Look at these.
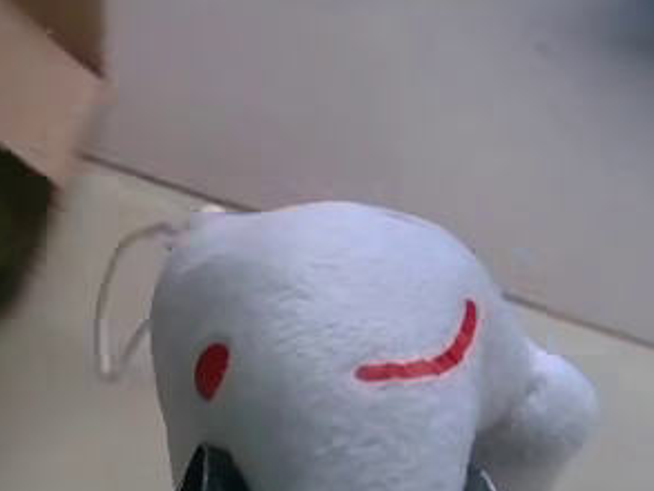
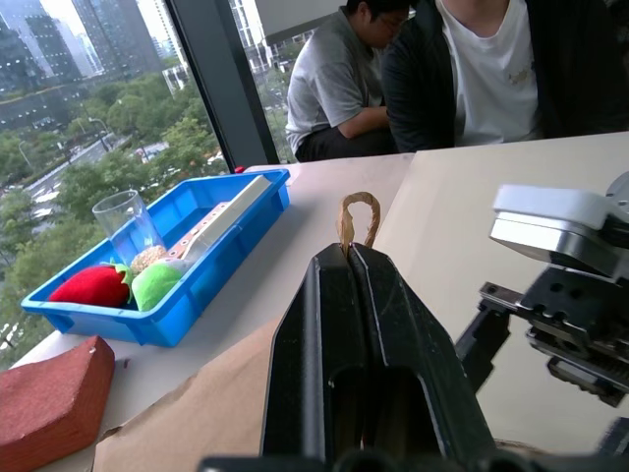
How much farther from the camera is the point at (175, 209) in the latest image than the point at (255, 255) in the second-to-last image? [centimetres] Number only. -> 60.9
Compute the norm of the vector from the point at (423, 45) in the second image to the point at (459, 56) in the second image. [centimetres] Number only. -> 8.2
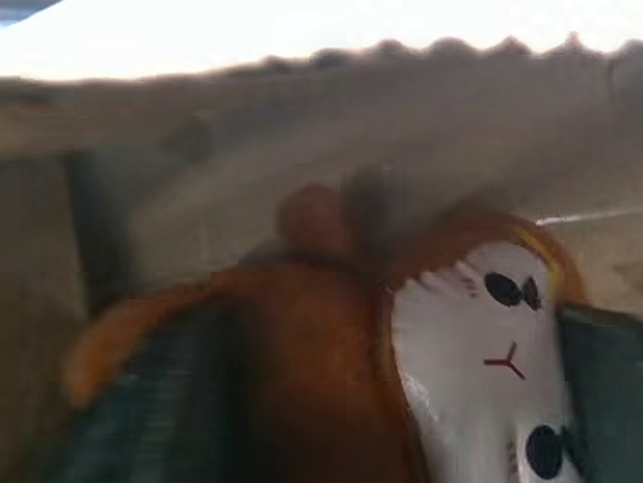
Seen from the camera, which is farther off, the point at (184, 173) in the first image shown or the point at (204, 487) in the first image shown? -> point at (184, 173) in the first image shown
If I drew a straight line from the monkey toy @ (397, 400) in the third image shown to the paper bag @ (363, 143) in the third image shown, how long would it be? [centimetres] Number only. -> 4.5
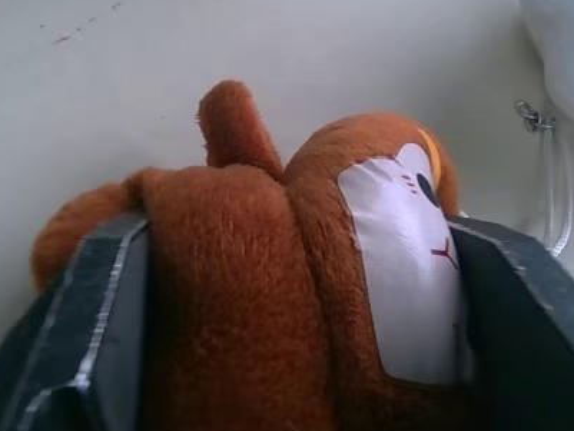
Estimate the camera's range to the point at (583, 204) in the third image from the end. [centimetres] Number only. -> 13.9
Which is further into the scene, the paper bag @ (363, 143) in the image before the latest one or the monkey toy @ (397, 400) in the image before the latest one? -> paper bag
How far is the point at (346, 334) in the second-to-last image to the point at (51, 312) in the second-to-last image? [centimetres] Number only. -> 5.0
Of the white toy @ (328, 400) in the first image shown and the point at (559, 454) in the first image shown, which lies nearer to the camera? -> white toy @ (328, 400) in the first image shown
